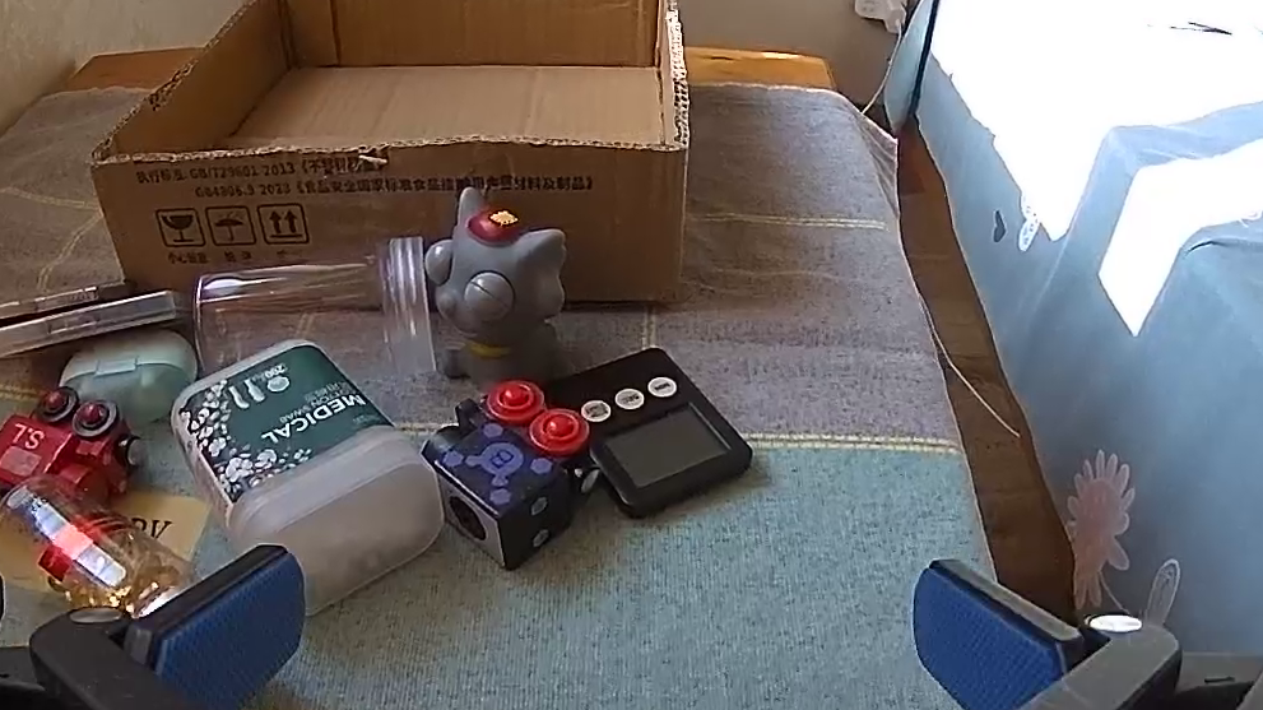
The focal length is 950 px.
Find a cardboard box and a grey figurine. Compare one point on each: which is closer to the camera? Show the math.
Cardboard box: pixel (335, 120), depth ≈ 52.3 cm
Grey figurine: pixel (498, 275), depth ≈ 33.1 cm
Compare the depths: 33.1 < 52.3
Closer to the camera: grey figurine
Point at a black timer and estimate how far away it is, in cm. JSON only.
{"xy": [660, 442], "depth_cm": 34.2}
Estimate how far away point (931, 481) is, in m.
0.339
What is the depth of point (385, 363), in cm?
38.5
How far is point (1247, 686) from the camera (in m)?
0.073
